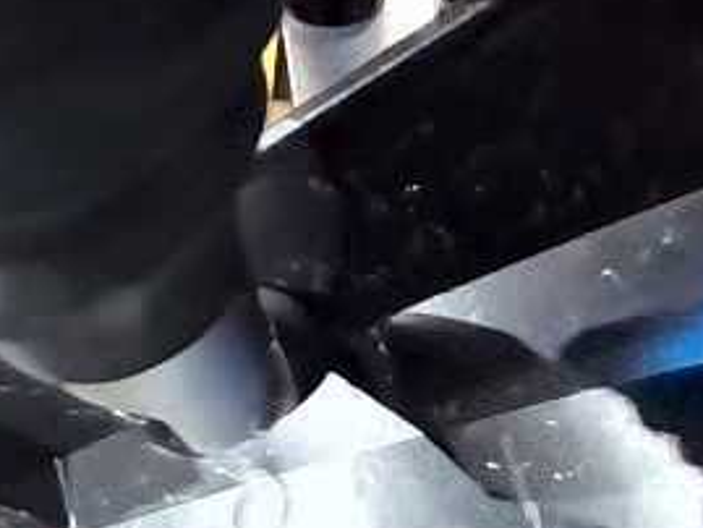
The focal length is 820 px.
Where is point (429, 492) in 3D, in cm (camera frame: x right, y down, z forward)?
(1.1, 3.2, 11.3)

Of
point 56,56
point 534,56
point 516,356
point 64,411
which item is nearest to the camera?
point 56,56

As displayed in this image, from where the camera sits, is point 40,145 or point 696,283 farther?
point 696,283

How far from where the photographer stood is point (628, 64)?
7.9cm

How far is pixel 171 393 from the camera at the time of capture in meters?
0.08

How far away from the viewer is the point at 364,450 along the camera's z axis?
122mm

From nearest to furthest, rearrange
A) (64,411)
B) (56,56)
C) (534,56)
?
(56,56), (534,56), (64,411)

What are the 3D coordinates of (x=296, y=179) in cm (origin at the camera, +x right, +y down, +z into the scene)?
(-0.6, -0.9, 9.3)

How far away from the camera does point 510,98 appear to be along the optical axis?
0.264ft

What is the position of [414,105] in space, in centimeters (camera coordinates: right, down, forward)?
(0.6, -1.6, 8.3)

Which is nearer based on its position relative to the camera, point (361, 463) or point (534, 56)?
point (534, 56)

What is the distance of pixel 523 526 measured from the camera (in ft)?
0.34

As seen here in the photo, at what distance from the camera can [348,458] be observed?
0.12 meters

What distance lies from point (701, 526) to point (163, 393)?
6.1 centimetres

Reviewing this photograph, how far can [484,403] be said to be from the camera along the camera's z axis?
10.9 centimetres

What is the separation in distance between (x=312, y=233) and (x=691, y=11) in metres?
0.05

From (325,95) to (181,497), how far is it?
0.275 feet

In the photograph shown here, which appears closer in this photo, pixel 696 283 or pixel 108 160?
pixel 108 160

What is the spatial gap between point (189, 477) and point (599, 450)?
0.246ft

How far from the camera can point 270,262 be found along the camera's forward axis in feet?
0.33

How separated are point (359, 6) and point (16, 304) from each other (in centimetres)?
9.0

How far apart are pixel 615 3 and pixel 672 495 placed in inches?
2.18

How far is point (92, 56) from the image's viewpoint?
0.156 feet
